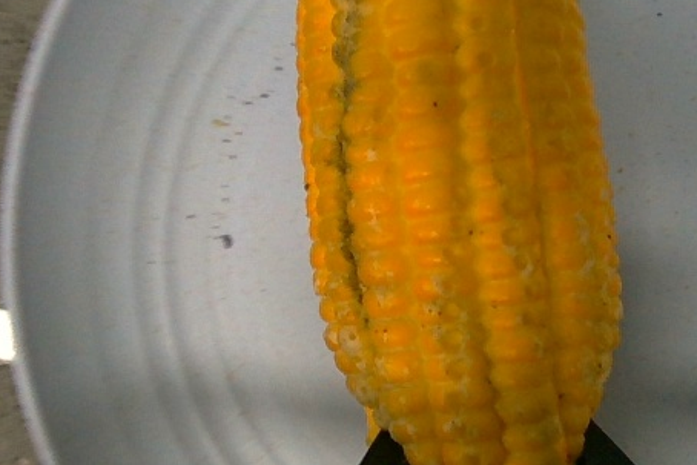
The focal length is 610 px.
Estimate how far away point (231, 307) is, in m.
0.140
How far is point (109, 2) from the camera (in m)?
0.120
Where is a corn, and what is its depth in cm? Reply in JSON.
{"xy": [459, 200], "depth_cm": 7.5}
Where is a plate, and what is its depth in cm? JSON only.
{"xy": [197, 427], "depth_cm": 13.8}
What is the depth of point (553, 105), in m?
0.080
